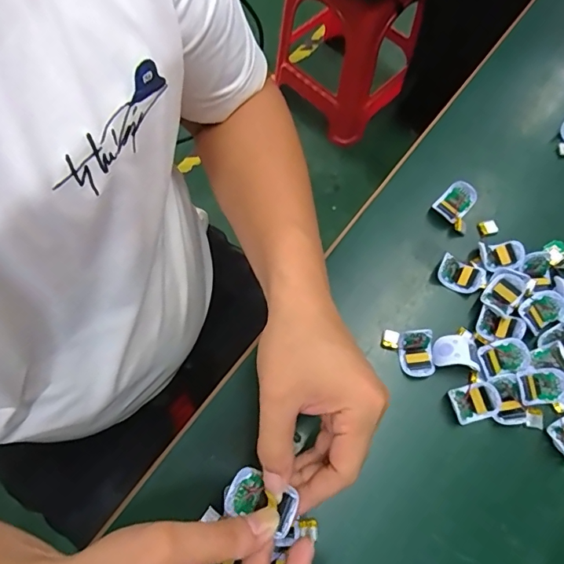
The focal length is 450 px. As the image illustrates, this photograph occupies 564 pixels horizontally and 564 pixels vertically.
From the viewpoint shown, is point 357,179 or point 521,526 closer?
point 521,526

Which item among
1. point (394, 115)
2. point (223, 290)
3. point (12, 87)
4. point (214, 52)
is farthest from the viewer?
point (394, 115)

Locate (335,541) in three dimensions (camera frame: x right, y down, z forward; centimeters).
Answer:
(4.3, 21.2, 37.0)

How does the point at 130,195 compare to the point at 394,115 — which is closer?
the point at 130,195

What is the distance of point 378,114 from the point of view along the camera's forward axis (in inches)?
54.51

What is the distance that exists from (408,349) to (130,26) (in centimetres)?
33.4

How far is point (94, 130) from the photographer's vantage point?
0.233m

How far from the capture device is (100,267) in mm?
305

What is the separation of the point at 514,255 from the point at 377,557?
304mm

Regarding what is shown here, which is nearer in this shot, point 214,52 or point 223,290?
point 214,52

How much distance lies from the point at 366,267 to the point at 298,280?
170 mm

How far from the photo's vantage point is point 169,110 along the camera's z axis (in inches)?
11.45

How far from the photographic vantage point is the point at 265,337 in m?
0.296

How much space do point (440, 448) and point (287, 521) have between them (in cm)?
18.7

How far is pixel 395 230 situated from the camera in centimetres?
49.0

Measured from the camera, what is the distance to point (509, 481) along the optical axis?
390 mm

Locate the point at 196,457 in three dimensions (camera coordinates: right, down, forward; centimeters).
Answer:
(-7.4, 15.2, 39.2)

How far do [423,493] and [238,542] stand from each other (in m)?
0.195

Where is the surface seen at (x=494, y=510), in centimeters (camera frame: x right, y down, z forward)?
(17.9, 19.3, 38.2)

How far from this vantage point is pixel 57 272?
27.9 cm

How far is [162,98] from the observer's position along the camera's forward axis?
0.904ft

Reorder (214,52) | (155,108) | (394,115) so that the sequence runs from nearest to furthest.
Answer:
(155,108) → (214,52) → (394,115)

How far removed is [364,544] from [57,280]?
30.9 centimetres
